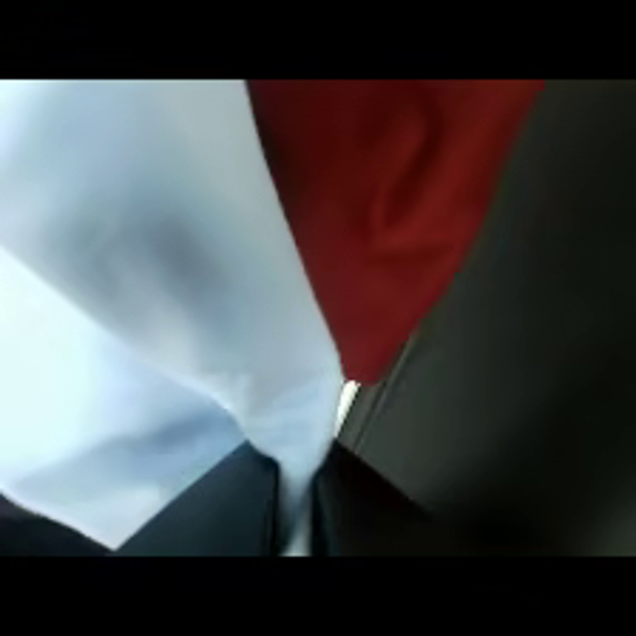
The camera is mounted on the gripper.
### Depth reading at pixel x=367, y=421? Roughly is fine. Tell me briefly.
Maybe 0.40 meters.

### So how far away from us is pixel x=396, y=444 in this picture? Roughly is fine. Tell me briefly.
It's about 0.41 meters away.

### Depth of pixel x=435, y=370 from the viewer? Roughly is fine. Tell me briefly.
Around 0.37 meters.

